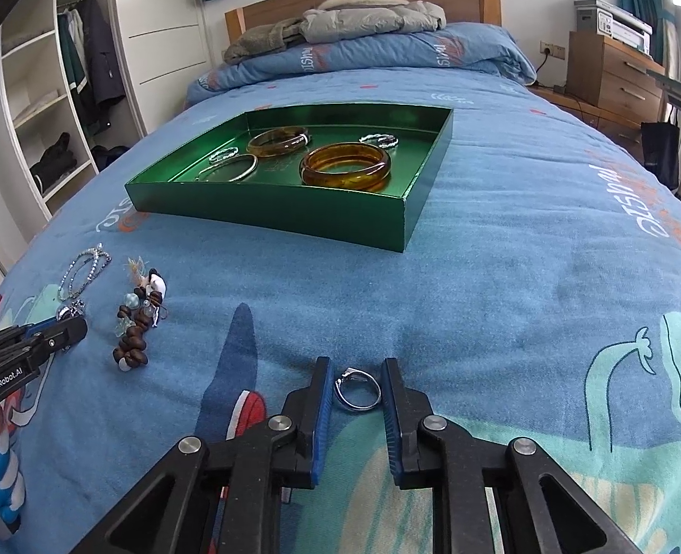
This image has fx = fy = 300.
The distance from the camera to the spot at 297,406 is 9cm.
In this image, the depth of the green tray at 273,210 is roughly 18cm.
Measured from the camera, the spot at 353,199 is 15cm away.
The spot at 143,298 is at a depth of 17cm.
